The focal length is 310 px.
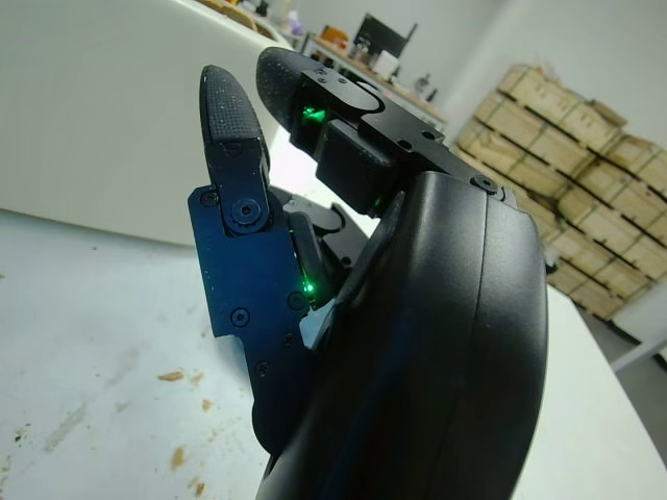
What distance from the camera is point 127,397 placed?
0.509ft

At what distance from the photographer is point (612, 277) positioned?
237.7cm

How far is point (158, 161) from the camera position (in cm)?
19.0

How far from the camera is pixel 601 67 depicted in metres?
2.229

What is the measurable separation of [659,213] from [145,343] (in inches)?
123.72

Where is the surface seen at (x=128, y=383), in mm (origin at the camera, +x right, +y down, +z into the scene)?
(-100, 70, 159)

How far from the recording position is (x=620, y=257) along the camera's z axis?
90.92 inches

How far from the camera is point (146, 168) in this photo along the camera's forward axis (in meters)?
0.191

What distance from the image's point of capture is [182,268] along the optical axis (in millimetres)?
226

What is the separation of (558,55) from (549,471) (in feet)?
10.020

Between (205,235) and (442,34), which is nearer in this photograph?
(205,235)

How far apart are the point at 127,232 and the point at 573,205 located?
2965 mm

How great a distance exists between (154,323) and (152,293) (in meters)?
0.022

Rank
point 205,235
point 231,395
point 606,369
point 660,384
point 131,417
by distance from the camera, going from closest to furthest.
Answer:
point 205,235, point 131,417, point 231,395, point 606,369, point 660,384

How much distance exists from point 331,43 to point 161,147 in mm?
2449

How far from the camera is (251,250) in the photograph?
7.8 cm

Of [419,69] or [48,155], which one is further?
[419,69]

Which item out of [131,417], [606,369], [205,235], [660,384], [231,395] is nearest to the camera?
[205,235]

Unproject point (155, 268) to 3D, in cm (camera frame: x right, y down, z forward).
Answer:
(-11.6, 1.5, 21.5)

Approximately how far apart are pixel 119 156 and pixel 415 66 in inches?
119.22

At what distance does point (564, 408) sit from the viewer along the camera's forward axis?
0.322 m

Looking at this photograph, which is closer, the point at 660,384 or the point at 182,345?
the point at 182,345

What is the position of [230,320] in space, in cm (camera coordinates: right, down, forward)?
(-2.3, 1.8, 7.7)
